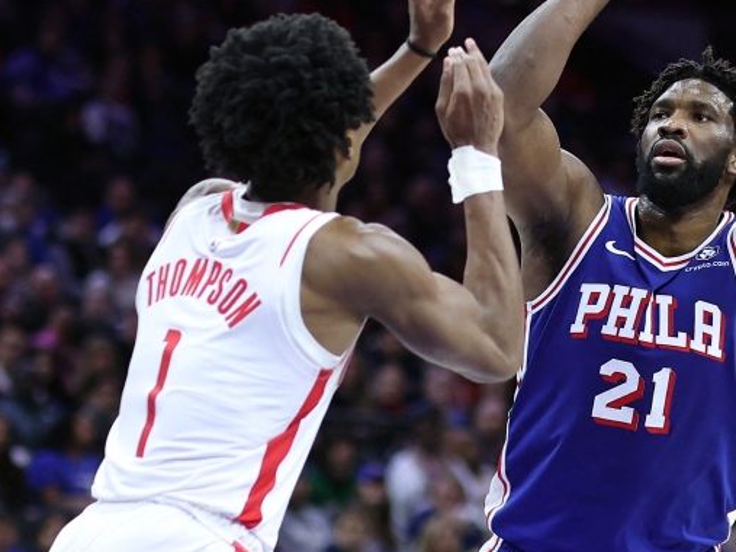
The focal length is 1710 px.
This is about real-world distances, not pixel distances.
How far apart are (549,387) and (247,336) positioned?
4.07 feet

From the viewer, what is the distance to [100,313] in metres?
11.6

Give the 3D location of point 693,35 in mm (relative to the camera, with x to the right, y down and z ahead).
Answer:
(3812, -2823, 19841)

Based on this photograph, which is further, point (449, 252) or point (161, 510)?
point (449, 252)

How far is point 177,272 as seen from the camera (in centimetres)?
398

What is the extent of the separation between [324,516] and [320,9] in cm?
725

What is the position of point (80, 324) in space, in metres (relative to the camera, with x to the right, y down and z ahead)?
(-1.90, 0.32, 11.56)

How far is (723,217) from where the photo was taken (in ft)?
16.5

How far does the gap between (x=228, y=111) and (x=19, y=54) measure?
10933mm

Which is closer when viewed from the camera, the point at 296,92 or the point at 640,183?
the point at 296,92

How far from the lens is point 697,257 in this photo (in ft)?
15.9

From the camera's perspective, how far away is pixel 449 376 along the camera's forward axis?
12.4m

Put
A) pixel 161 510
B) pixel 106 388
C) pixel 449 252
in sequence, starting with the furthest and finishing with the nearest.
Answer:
pixel 449 252 → pixel 106 388 → pixel 161 510

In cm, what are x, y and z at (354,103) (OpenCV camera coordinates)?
(-3, -40, 395)

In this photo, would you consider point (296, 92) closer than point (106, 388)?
Yes

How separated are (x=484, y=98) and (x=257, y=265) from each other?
73 centimetres

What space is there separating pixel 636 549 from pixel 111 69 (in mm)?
10664

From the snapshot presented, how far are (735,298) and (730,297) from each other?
1 cm

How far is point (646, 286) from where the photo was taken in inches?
189

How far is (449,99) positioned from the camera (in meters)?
4.14

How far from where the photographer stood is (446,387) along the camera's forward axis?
40.5 ft

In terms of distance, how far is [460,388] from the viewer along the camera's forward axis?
41.1 ft

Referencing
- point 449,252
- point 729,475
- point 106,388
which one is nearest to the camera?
point 729,475
